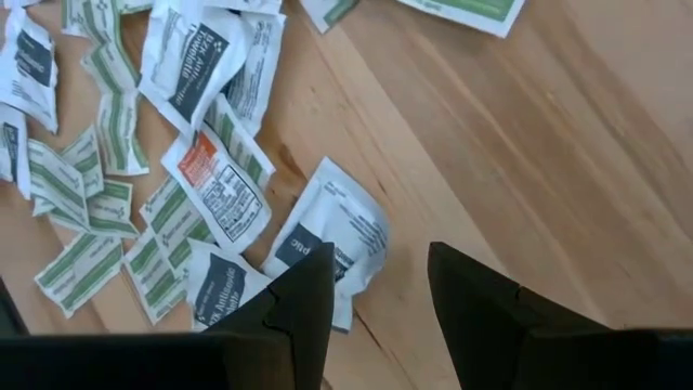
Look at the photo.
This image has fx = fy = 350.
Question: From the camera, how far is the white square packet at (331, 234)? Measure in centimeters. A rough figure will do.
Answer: About 14 cm from the camera.

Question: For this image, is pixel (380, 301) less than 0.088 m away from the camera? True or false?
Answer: False.

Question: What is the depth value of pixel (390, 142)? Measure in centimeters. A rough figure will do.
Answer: Roughly 12 cm from the viewpoint.

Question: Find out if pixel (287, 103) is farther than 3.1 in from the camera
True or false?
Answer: True.

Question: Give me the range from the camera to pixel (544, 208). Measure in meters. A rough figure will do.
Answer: It's roughly 0.11 m from the lens.

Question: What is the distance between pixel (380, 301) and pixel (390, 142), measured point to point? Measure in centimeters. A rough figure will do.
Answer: The distance is about 6 cm.

